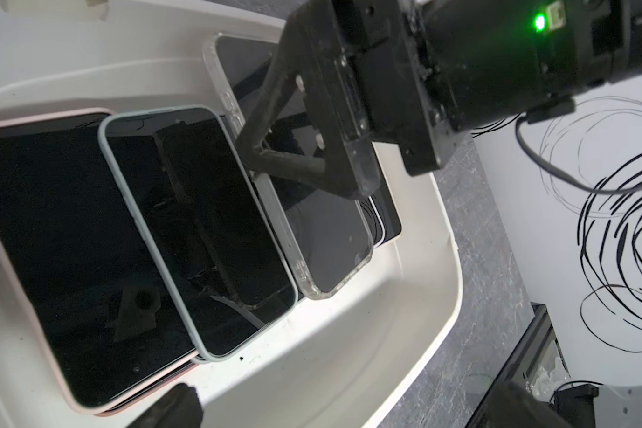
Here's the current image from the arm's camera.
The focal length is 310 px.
Side offset from my fingertips to the pink-cased phone @ x=180, y=365?
A) left 3.8 inches B) right 3.8 inches
A
What forward advance puts the fingertips level with the pink-cased phone @ x=180, y=365?
A) 2.6 inches B) 4.5 inches
A
